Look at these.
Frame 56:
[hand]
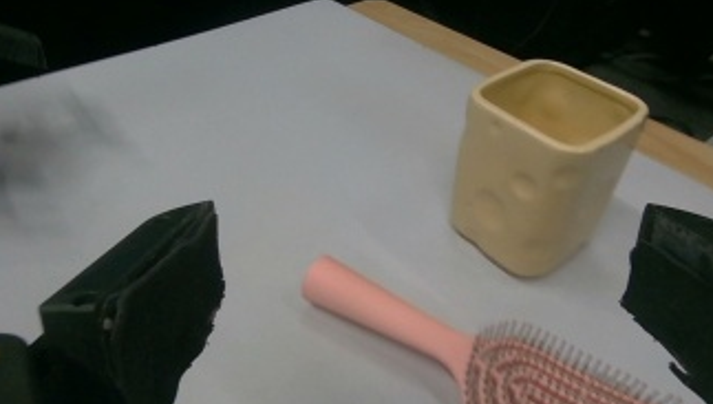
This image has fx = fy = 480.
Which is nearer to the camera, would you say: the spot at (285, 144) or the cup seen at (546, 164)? The cup seen at (546, 164).
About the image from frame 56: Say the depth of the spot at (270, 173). 40.1 cm.
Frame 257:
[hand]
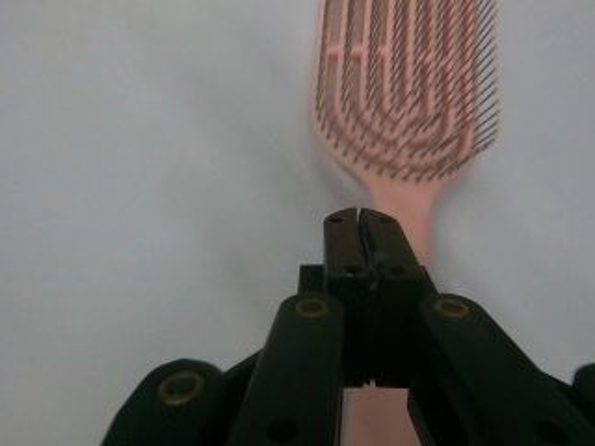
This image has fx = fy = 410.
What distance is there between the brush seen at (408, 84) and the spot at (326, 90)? 3.4 cm.
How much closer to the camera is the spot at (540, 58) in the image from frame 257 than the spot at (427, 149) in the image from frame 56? 24.3 cm.
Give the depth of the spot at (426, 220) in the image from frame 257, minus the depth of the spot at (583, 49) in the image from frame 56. -164.8 cm.
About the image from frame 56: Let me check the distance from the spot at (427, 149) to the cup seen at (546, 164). 17.8 cm.
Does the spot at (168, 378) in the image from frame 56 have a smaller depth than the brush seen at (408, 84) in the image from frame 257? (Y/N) Y.
